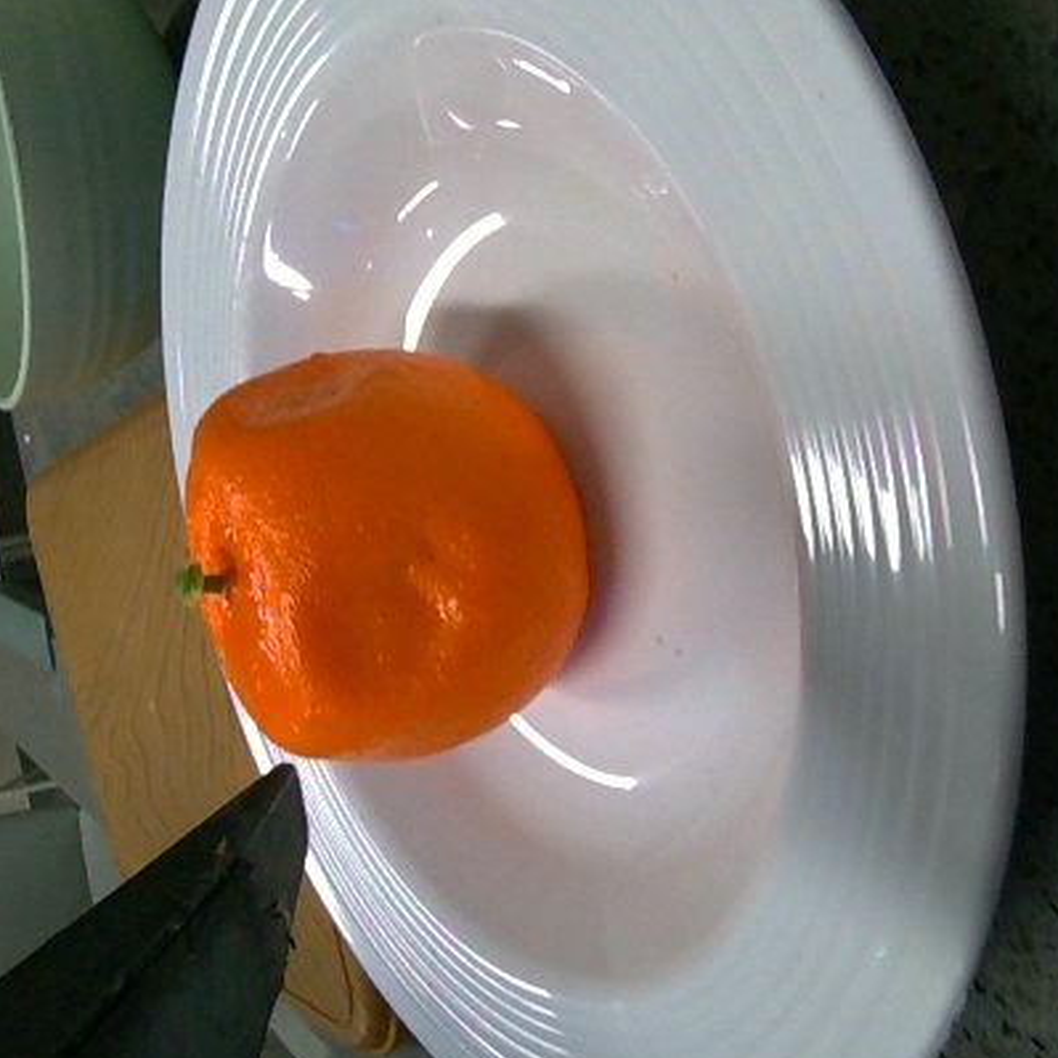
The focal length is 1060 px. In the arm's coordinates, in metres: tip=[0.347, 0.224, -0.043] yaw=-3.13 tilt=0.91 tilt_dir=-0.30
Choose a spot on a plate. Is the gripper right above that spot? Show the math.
Plate: pixel (589, 157)
Spot straight below the gripper: (863, 730)
Gap right in the picture ≈ -0.068 m
Gap up in the picture ≈ 0.063 m
Picture right, in the arm's axes = (cos(yaw), sin(yaw)) = (cos(-3.13), sin(-3.13)) = (-1.000, -0.012)
Picture up, in the arm's axes = (-sin(yaw), cos(yaw)) = (0.012, -1.000)
Move = gap right × picture right + gap up × picture up = -0.068 × (-1.000, -0.012) + 0.063 × (0.012, -1.000) = (0.069, -0.062) m
Goal = tip + move = (0.347, 0.224) + (0.069, -0.062) = (0.416, 0.162) m
Length of the move = √(0.069² + (-0.062)²) = 0.093 m
Lined up (within 0.02 m)? 0.093 ≥ 0.02, so no
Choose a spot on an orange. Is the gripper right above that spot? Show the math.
Orange: pixel (383, 510)
Spot straight below the gripper: (863, 730)
Gap right in the picture ≈ -0.072 m
Gap up in the picture ≈ 0.013 m
Picture right, in the arm's axes = (cos(yaw), sin(yaw)) = (cos(-3.13), sin(-3.13)) = (-1.000, -0.012)
Picture up, in the arm's axes = (-sin(yaw), cos(yaw)) = (0.012, -1.000)
Move = gap right × picture right + gap up × picture up = -0.072 × (-1.000, -0.012) + 0.013 × (0.012, -1.000) = (0.072, -0.012) m
Goal = tip + move = (0.347, 0.224) + (0.072, -0.012) = (0.419, 0.212) m
Length of the move = √(0.072² + (-0.012)²) = 0.073 m
Lined up (within 0.02 m)? 0.073 ≥ 0.02, so no
